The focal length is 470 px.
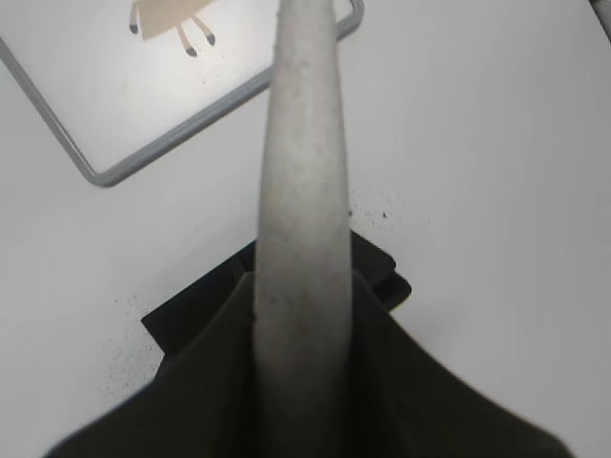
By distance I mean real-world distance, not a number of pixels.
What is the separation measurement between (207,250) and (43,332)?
0.12 metres

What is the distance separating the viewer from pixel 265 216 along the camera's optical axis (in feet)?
0.27

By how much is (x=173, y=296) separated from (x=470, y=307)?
0.22 metres

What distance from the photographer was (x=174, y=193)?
32.6 centimetres

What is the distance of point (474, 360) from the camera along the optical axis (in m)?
0.36

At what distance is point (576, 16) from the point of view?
1.108 ft

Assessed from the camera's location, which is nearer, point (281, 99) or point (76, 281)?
point (281, 99)

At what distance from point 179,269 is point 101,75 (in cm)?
14.0

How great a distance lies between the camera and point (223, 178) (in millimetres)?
328

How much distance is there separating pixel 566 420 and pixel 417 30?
0.32 meters

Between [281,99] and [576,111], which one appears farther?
[576,111]

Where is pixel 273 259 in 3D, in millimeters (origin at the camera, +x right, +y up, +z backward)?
(-6, -8, -79)

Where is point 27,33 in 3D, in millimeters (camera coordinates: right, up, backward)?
(-180, 115, -304)

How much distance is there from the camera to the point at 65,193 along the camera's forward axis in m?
0.32

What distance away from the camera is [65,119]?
0.31 meters

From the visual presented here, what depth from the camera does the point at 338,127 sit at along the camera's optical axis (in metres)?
0.08
